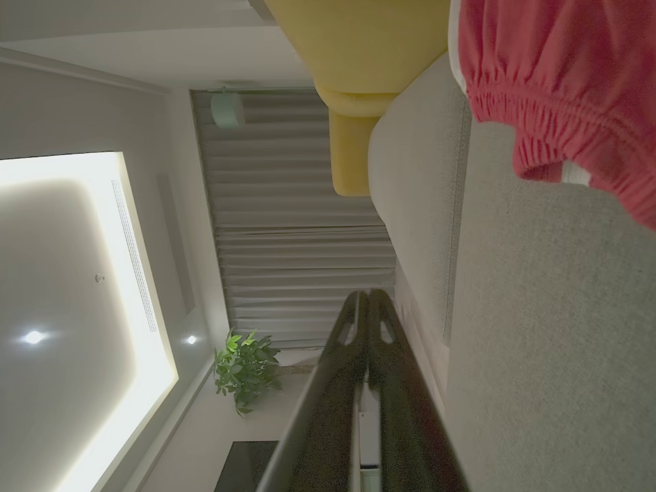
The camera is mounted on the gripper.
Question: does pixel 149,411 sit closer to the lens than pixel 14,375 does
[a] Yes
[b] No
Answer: b

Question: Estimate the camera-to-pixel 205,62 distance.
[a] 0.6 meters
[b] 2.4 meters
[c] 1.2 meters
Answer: b

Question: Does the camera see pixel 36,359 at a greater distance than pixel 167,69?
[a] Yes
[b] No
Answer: b

